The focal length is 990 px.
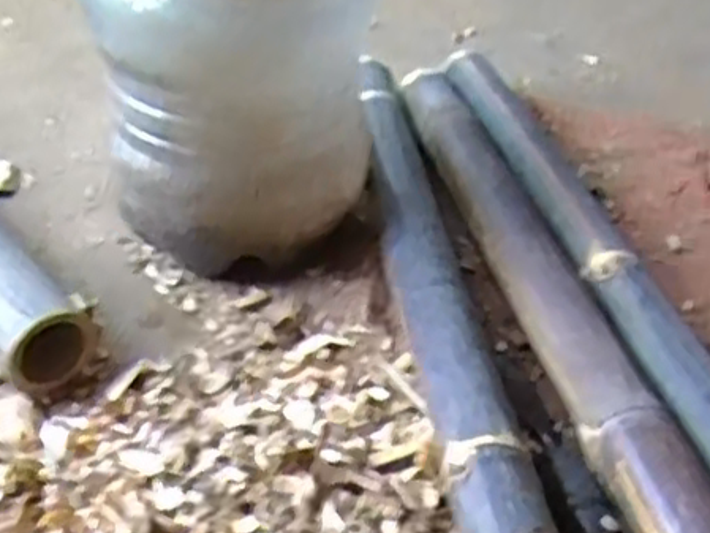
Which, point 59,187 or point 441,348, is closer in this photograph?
point 441,348

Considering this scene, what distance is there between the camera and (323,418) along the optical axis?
74.8 centimetres

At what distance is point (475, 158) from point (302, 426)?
1.064ft

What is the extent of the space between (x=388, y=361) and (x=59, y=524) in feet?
0.915

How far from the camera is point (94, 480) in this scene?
0.678 metres

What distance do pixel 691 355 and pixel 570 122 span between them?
16.09 inches

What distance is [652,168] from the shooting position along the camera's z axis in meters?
1.006

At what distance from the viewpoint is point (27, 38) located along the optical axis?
1.411 metres

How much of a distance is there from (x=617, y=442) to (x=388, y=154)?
373 millimetres

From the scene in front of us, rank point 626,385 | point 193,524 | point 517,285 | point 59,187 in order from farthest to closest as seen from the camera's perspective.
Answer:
point 59,187 > point 517,285 > point 626,385 > point 193,524

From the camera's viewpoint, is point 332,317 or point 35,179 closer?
point 332,317

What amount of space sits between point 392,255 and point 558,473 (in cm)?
22.4

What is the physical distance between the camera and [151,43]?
2.423 ft

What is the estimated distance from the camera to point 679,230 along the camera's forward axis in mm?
923

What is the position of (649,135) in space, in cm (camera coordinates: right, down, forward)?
(30.3, -13.6, 103.2)

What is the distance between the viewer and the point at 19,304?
751 millimetres

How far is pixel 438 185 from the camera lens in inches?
37.89

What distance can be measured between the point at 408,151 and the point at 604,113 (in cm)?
23.7

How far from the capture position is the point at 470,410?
681 millimetres

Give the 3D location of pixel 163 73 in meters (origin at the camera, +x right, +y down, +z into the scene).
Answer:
(-0.147, -0.148, 0.748)

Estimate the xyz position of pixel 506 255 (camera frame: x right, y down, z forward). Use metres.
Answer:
(0.122, -0.009, 0.805)

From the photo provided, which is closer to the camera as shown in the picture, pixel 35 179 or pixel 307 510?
pixel 307 510

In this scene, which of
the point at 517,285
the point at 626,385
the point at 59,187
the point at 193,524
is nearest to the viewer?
the point at 193,524
